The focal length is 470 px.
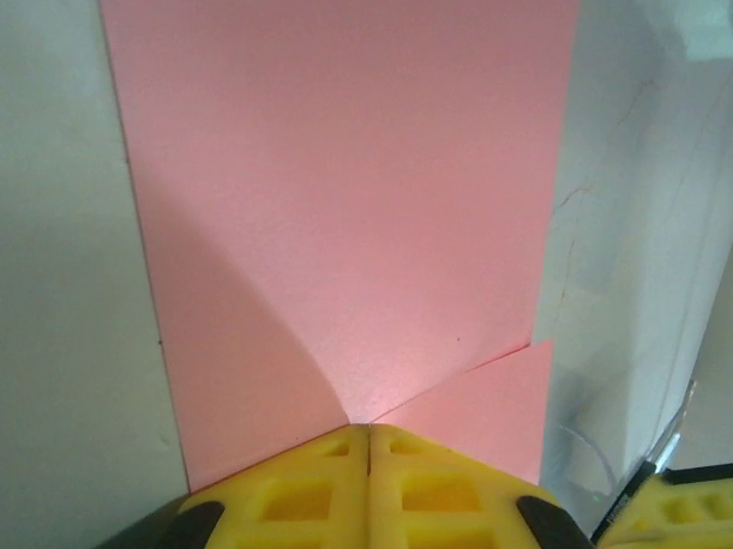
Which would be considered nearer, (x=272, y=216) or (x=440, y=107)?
(x=272, y=216)

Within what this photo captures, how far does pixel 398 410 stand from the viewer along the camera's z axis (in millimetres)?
101

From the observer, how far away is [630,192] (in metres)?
0.181

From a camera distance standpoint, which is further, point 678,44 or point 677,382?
point 677,382

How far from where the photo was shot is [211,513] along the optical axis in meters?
0.061

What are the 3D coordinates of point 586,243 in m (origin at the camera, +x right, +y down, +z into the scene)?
(0.074, -0.010, 0.160)

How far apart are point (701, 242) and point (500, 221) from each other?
303mm

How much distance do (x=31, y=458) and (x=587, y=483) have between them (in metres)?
0.290

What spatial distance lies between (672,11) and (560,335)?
0.389ft

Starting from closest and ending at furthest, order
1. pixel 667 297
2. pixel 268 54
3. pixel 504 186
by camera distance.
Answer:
1. pixel 268 54
2. pixel 504 186
3. pixel 667 297

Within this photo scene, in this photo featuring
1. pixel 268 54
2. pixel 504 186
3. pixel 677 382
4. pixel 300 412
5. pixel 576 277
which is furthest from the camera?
pixel 677 382

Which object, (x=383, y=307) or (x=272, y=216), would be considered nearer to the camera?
(x=272, y=216)

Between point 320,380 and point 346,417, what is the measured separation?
12 millimetres

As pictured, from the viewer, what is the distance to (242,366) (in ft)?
0.223

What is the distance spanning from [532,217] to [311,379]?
3.03 inches

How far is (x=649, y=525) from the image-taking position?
0.501 feet

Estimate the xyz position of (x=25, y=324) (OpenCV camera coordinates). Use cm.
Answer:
(-3.4, 0.5, 4.7)

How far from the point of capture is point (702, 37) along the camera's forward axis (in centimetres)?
19.8

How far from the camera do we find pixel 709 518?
151mm

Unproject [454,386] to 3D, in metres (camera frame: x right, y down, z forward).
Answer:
(0.022, 0.028, 0.117)

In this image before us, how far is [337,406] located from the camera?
86 millimetres

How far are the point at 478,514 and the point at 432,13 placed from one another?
0.076 metres

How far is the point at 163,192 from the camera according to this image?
0.175 ft
